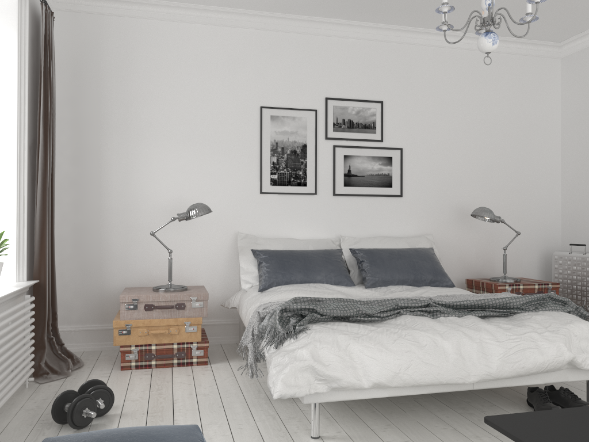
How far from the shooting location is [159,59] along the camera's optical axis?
4525mm

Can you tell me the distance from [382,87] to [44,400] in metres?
3.91

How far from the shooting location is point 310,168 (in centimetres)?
484

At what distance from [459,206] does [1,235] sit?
408cm

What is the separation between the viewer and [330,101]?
4895mm

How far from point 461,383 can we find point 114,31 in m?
3.92

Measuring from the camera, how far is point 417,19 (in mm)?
4828

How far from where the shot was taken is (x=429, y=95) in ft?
16.9

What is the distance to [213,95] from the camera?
463cm

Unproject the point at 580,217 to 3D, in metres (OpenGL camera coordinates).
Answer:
(2.95, 0.04, -5.26)

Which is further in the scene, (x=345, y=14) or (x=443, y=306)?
(x=345, y=14)

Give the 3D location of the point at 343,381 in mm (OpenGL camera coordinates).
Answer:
(230, -762, -2417)

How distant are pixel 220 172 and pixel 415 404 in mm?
2614

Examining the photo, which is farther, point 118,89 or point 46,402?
point 118,89

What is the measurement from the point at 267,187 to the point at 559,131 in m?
3.28

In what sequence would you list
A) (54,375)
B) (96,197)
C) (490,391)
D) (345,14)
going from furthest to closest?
(345,14), (96,197), (54,375), (490,391)

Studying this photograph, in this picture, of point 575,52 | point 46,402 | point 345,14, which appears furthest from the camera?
point 575,52

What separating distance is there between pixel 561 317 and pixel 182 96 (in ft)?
11.3

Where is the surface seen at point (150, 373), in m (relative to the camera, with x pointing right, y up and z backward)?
(-1.03, -1.10, -3.68)

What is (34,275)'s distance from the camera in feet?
11.8

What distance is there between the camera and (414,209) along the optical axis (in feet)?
16.8

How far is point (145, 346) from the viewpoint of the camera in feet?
12.4

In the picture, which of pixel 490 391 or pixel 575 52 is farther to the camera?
pixel 575 52
